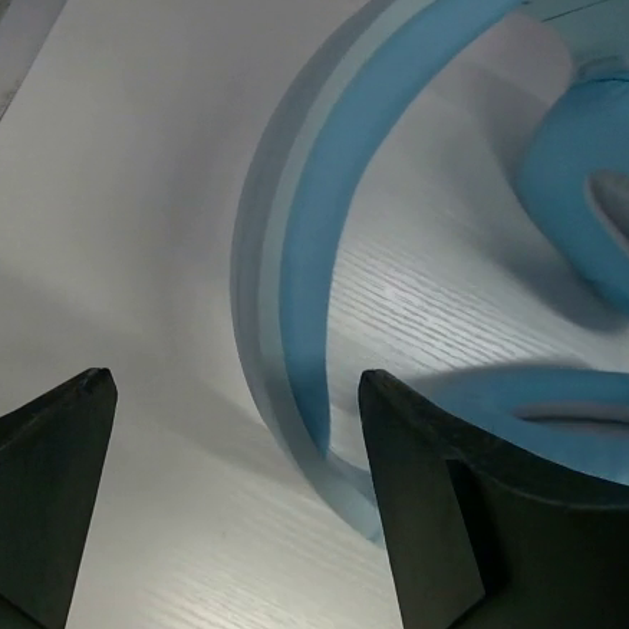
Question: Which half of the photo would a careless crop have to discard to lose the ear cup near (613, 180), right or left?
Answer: Right.

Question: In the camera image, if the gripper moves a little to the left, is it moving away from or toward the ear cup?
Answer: Away from.

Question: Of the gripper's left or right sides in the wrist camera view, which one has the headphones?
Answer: Right.

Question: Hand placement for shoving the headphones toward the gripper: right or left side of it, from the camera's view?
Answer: Right.

